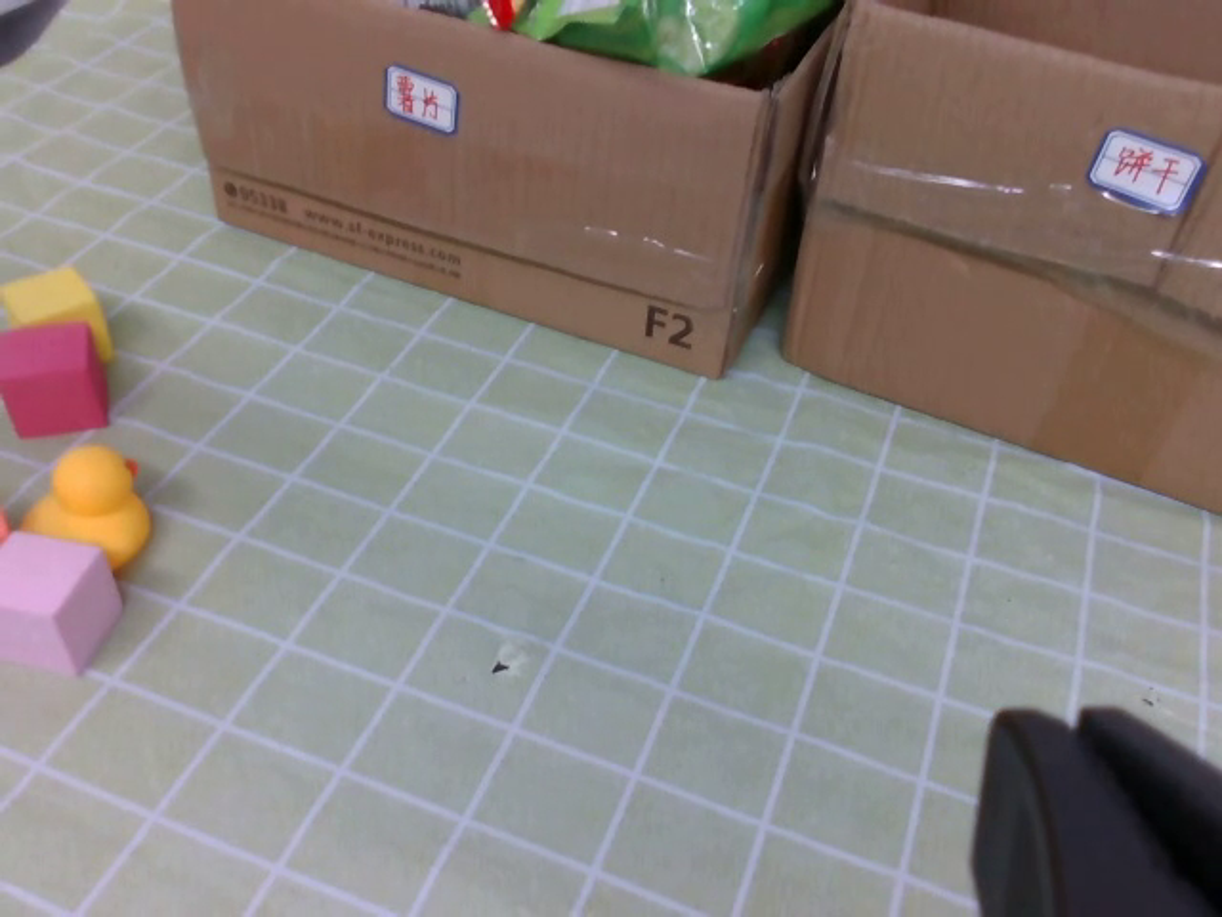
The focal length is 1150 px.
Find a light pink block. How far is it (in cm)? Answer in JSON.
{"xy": [54, 597], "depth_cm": 41.0}
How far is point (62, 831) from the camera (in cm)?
38.5
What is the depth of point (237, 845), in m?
0.39
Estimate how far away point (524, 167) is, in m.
0.54
